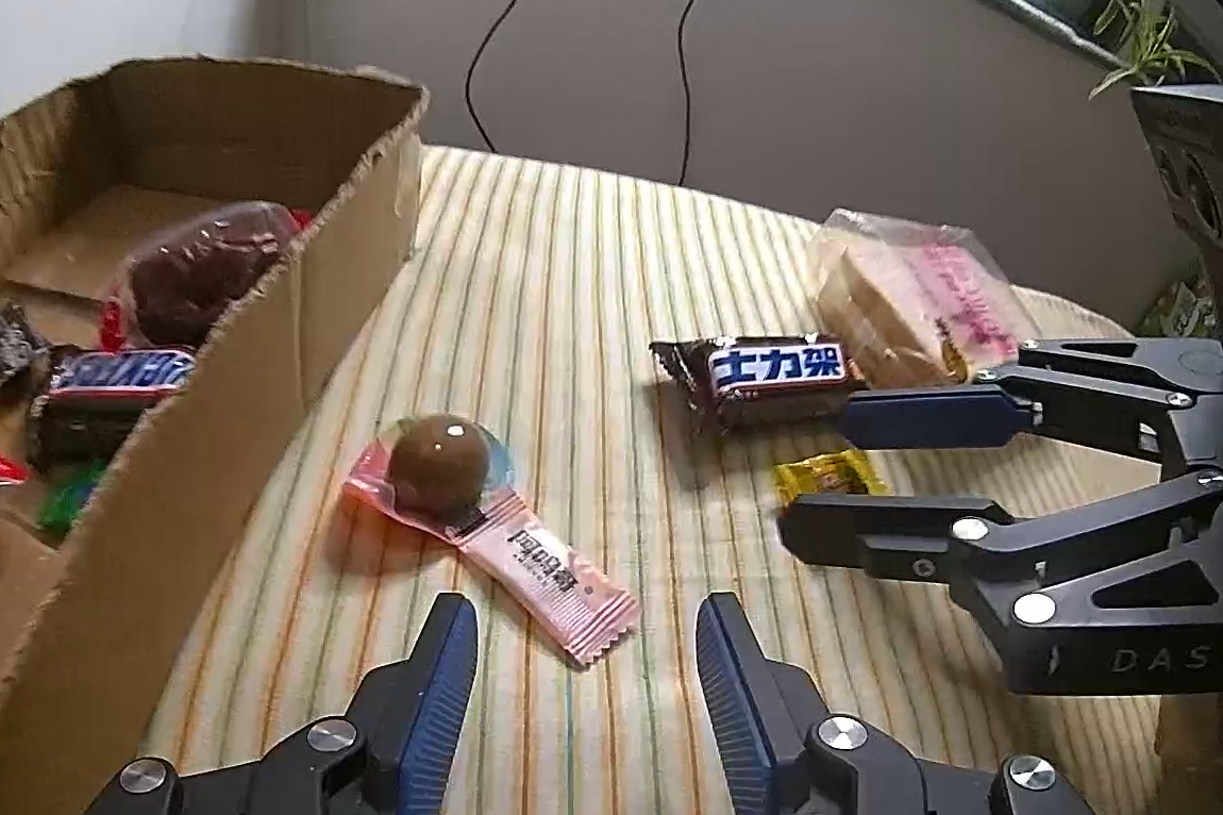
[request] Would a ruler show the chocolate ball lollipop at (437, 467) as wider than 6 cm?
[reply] Nope
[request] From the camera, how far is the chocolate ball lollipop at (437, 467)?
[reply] The chocolate ball lollipop at (437, 467) lies at roughly 16.1 cm from the camera.
